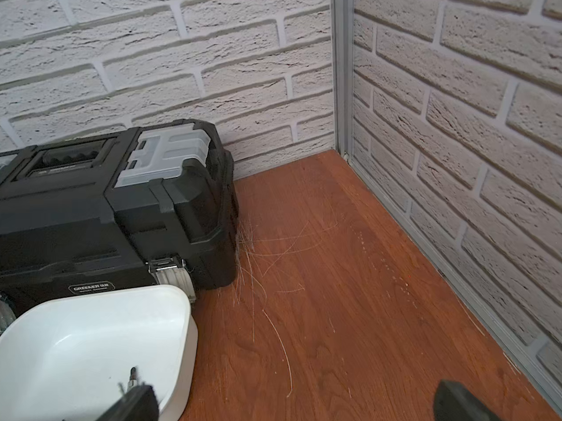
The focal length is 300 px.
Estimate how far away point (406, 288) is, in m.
0.415
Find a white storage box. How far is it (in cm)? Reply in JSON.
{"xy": [51, 372], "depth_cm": 39.0}
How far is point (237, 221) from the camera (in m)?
0.532
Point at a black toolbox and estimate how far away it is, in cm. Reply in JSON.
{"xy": [34, 225], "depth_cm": 34.2}
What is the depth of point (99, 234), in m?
0.354
